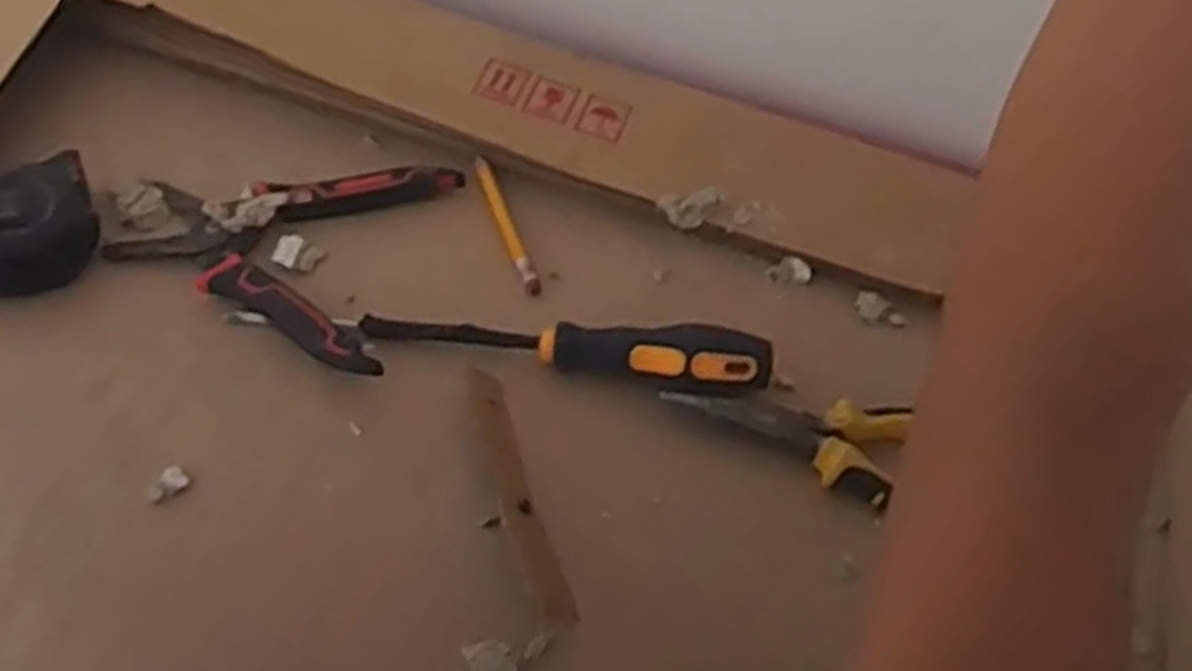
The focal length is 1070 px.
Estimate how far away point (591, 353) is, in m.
0.491
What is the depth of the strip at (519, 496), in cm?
46.3
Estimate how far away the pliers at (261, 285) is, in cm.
52.9
